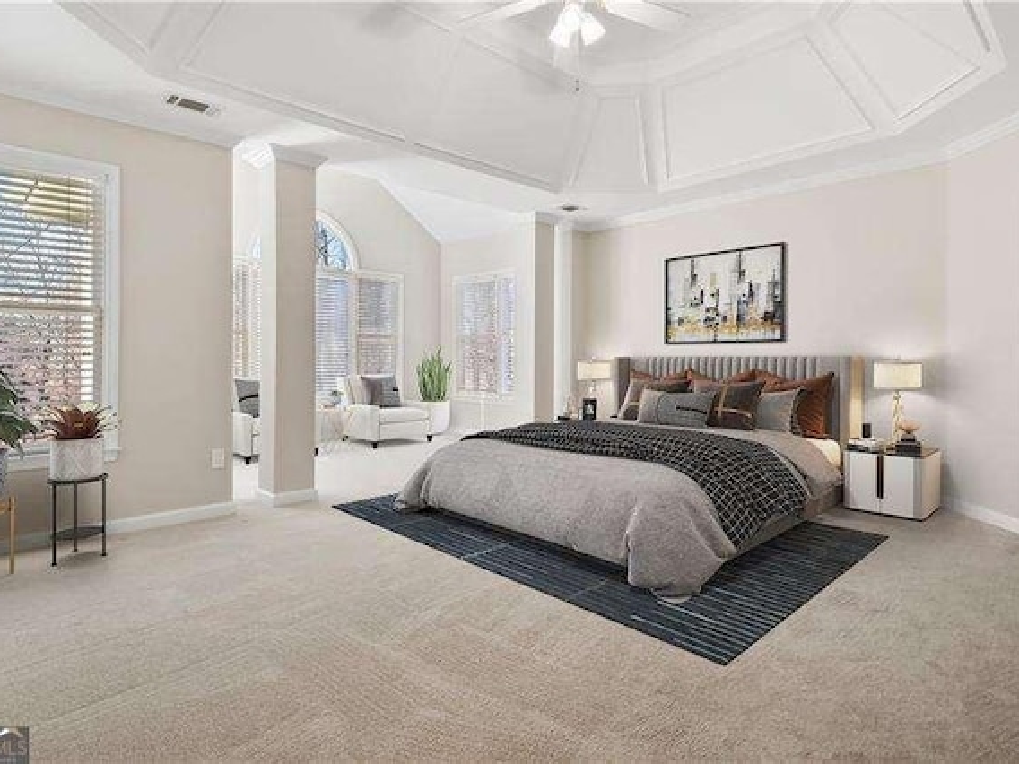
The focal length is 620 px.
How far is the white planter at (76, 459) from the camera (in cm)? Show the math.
Edge pixels: (48, 460), (104, 460)
Physical size ~ 30.6 cm
Size in pixels = 104 - 48 = 56 px
Distance = focal length * physical size / size in pixels = 620 * 30.6 / 56 = 338.8 cm
